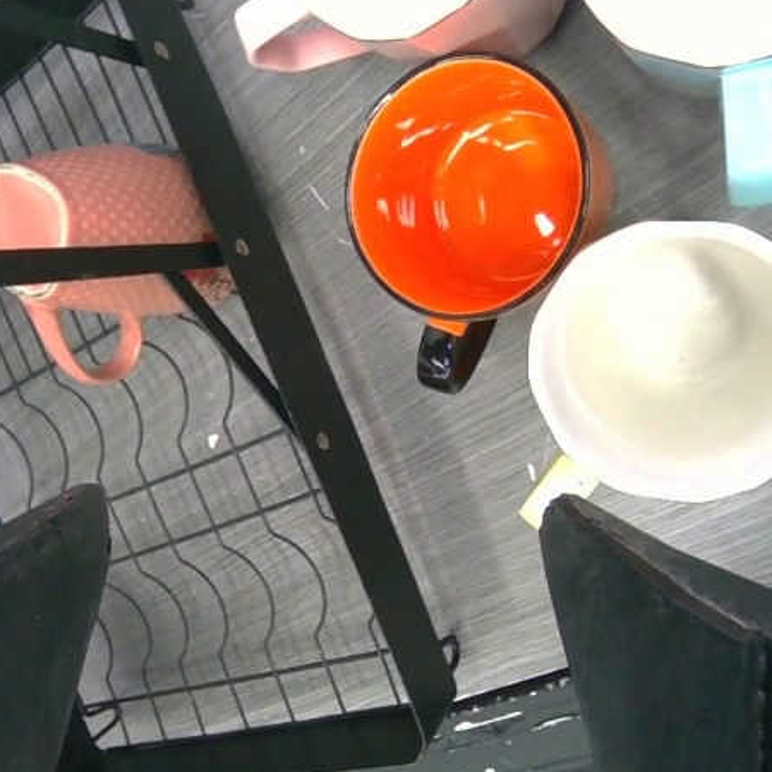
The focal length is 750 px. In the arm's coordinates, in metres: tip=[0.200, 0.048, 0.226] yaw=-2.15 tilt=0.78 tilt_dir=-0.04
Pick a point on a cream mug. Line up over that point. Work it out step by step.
Cream mug: at (681, 338)
Spot straight below the gripper: (547, 359)
Gap right in the image ≈ 0.056 m
Gap up in the image ≈ 0.014 m
Image right, in the arm's axes = (cos(yaw), sin(yaw)) = (cos(-2.15), sin(-2.15)) = (-0.547, -0.837)
Image up, in the arm's axes = (-sin(yaw), cos(yaw)) = (0.837, -0.547)
Move = gap right × image right + gap up × image up = 0.056 × (-0.547, -0.837) + 0.014 × (0.837, -0.547) = (-0.019, -0.055) m
Goal = tip + move = (0.200, 0.048) + (-0.019, -0.055) = (0.181, -0.007) m
Length of the move = √((-0.019)² + (-0.055)²) = 0.058 m
Already lined up (within 0.02 m)? 0.058 ≥ 0.02, so no
